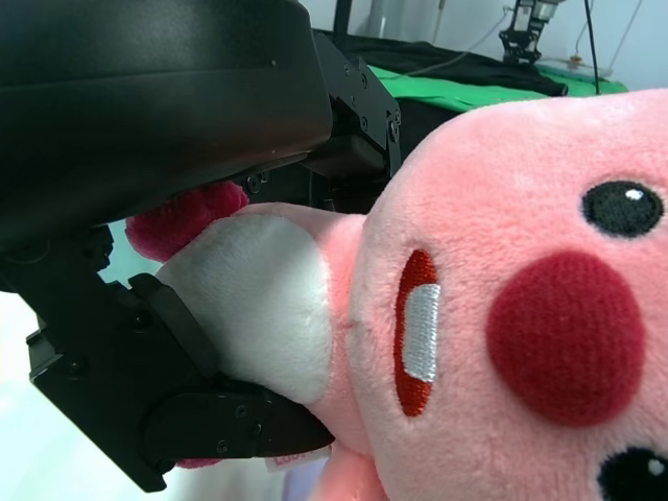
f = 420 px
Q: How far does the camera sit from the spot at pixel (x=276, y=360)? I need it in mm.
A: 87 millimeters
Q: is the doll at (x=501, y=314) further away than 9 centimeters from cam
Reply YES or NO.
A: NO
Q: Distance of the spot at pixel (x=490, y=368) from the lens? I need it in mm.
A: 62 millimeters
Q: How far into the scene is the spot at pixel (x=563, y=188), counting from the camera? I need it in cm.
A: 6.3 centimeters
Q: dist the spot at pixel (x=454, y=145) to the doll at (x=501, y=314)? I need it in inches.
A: 1.2 inches
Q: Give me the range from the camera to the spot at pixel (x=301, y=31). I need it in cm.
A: 7.5 centimeters
